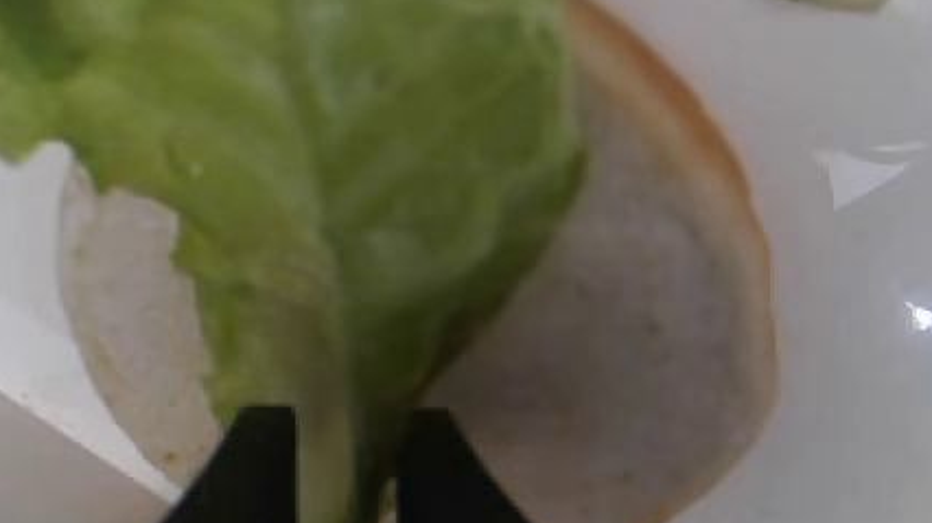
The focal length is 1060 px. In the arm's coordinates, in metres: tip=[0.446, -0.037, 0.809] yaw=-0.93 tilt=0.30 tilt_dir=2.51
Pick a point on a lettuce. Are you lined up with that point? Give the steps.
Lettuce: at (394, 154)
Spot straight below the gripper: (415, 332)
Gap right in the image ≈ 0.001 m
Gap up in the image ≈ 0.039 m
Image right, in the arm's axes = (cos(yaw), sin(yaw)) = (cos(-0.93), sin(-0.93)) = (0.598, -0.802)
Image up, in the arm's axes = (-sin(yaw), cos(yaw)) = (0.802, 0.598)
Move = gap right × image right + gap up × image up = 0.001 × (0.598, -0.802) + 0.039 × (0.802, 0.598) = (0.032, 0.023) m
New position = tip + move = (0.446, -0.037) + (0.032, 0.023) = (0.478, -0.014) m
Length of the move = √(0.032² + 0.023²) = 0.039 m
Lined up (within 0.02 m)? 0.039 ≥ 0.02, so no
